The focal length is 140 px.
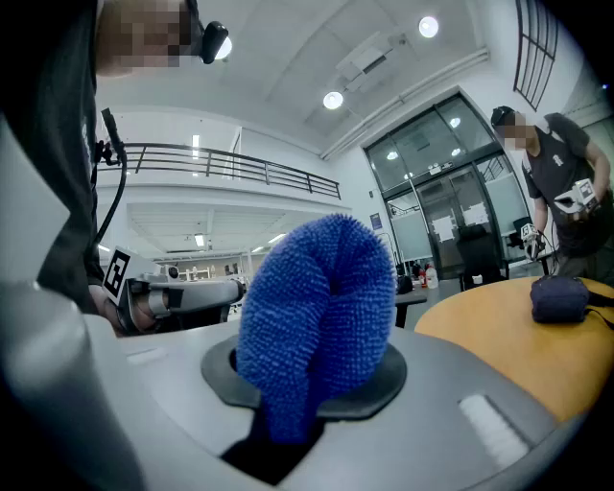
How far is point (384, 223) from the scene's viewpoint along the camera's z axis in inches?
142.70

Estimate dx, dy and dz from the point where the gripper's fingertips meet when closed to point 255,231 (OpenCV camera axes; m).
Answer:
(-1.691, -0.304, 4.464)

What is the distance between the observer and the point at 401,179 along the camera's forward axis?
347.6 centimetres

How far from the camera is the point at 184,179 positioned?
5.745 ft

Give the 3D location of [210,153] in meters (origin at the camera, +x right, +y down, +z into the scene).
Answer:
(-1.912, -1.683, 2.297)

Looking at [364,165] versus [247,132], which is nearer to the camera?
[247,132]

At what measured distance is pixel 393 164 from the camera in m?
3.583

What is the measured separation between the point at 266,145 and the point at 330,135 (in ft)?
8.610

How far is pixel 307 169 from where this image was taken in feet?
13.462

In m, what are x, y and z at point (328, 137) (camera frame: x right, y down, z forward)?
(0.768, -3.754, 4.686)

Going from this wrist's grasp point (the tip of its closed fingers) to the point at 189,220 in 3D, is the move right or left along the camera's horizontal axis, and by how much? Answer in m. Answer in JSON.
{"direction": "left", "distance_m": 2.792}

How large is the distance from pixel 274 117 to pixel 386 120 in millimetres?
3259

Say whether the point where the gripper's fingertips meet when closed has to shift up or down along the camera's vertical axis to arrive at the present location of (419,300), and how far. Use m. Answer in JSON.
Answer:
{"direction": "down", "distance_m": 0.291}

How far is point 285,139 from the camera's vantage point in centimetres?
381.4

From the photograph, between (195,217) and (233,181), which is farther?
(195,217)

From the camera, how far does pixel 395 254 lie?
3.408 metres

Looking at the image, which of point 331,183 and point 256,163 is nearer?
point 256,163

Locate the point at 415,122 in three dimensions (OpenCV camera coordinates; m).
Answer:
(3.045, -3.301, 2.829)

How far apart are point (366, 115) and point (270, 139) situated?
297.2cm

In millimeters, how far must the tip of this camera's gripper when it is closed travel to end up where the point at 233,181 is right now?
2744

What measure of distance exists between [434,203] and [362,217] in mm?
1979

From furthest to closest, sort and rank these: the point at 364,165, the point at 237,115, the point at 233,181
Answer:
the point at 364,165 → the point at 237,115 → the point at 233,181

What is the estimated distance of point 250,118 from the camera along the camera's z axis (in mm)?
3036

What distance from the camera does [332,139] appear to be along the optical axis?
4566 mm

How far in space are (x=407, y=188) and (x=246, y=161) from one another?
403.7 centimetres

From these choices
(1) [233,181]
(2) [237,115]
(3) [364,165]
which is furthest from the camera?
(3) [364,165]

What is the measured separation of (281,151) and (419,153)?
379.9 cm
